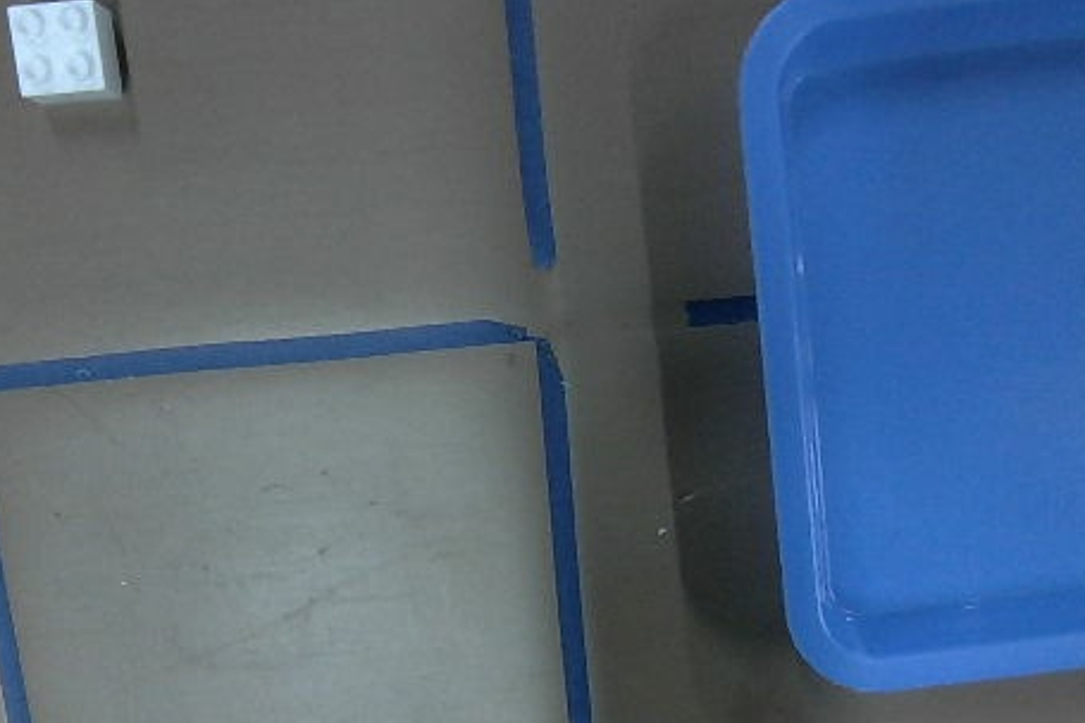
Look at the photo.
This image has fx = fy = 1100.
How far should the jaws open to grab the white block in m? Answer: 0.036 meters
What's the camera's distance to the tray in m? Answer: 0.427 meters
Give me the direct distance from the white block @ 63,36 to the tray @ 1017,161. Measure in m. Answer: 0.364 meters
